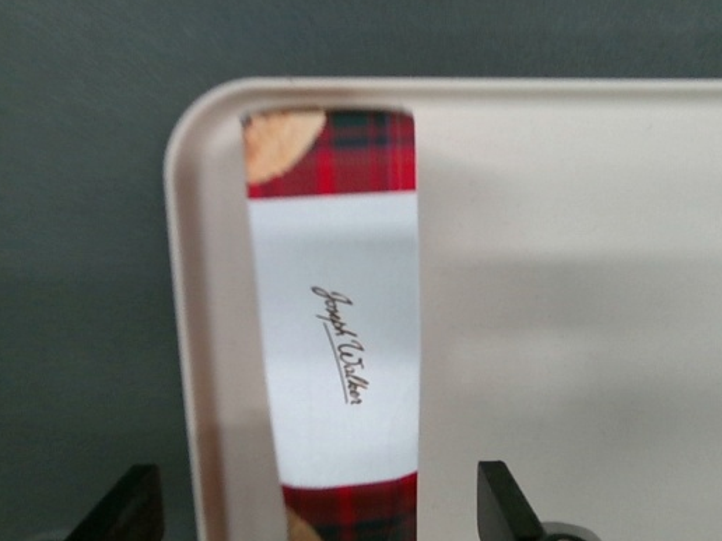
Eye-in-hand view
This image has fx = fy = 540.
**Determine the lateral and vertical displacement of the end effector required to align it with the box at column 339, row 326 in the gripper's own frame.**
right by 0.7 cm, then up by 4.1 cm

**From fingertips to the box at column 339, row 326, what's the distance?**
about 4.2 cm

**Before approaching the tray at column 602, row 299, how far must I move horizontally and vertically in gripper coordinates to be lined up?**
right by 11.1 cm, then up by 3.9 cm

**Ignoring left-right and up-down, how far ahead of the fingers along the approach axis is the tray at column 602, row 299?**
about 6.0 cm

